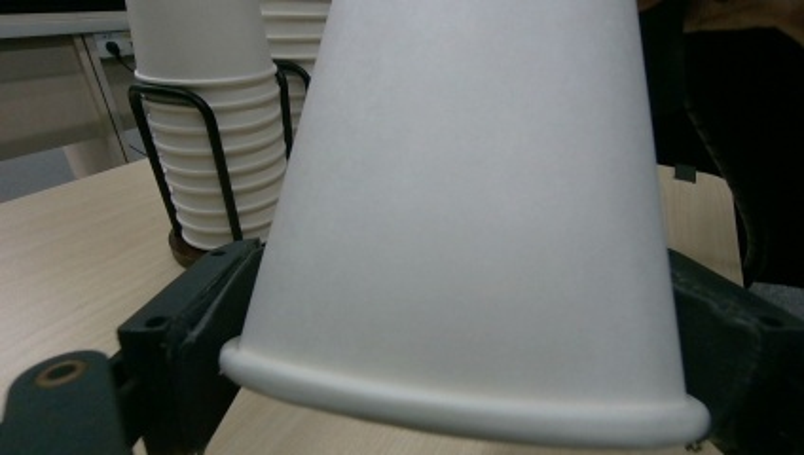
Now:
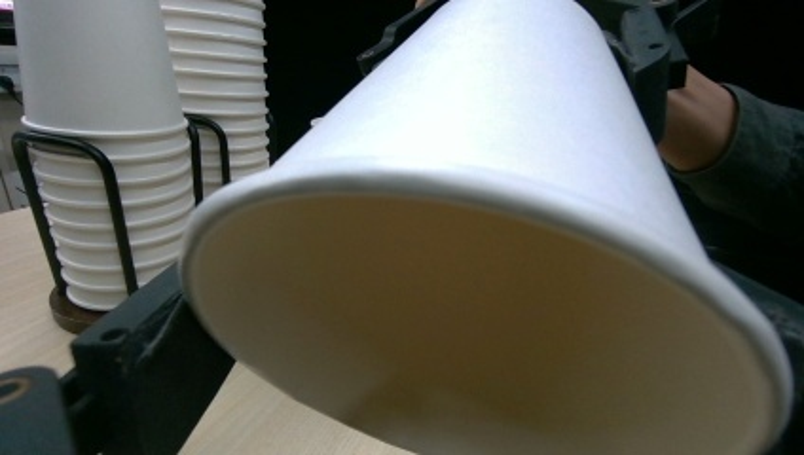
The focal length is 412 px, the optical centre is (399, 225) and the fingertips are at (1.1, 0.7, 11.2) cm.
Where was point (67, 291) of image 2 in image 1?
[182, 232]
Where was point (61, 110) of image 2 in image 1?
[167, 61]
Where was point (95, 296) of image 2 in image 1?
[205, 237]
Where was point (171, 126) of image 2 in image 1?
[262, 71]
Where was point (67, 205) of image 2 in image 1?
[177, 153]
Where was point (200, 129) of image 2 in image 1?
[287, 75]
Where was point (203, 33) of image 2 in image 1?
out of view
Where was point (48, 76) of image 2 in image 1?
[154, 28]
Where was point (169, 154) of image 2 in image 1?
[261, 100]
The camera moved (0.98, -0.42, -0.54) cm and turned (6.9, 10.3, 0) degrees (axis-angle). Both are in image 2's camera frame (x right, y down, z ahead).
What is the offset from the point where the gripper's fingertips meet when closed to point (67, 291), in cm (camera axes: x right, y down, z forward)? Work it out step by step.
Match in image 1: (182, 232)
Lens distortion: small
Corrected for the turn = (182, 232) rotated by (-6.9, -10.3, 0) degrees = (73, 286)
Parallax in x = 73 − 67 = 6 px, too small to triangulate
Depth by eye ≈ 25.9 cm
Right of the camera ≈ -21.2 cm
Down from the camera ≈ 4.1 cm
Offset = (right, down, depth) − fingertips = (-21.2, 4.1, 25.9) − (1.1, 0.7, 11.2) = (-22.3, 3.4, 14.7) cm
Between the fingers? no
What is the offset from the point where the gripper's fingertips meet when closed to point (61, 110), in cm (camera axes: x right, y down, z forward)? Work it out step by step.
Match in image 1: (167, 61)
Lens distortion: small
Corrected for the turn = (167, 61) rotated by (-6.9, -10.3, 0) degrees = (70, 99)
Parallax in y = 99 − 110 = -11 px
Pixels from centre = 99 − 225 = -126 px
Depth = (focal length × move down − pixels from centre × move ahead) / parallax = (412 × (-0.42) − (-126) × (-0.54)) / (-11) = (-173.04 − 68.04) / (-11) = -241.08 / (-11) = 21.9 cm
Right of the camera ≈ -18.2 cm
Down from the camera ≈ -6.2 cm
Offset = (right, down, depth) − fingertips = (-18.2, -6.2, 21.9) − (1.1, 0.7, 11.2) = (-19.3, -6.9, 10.7) cm
Between the fingers? no
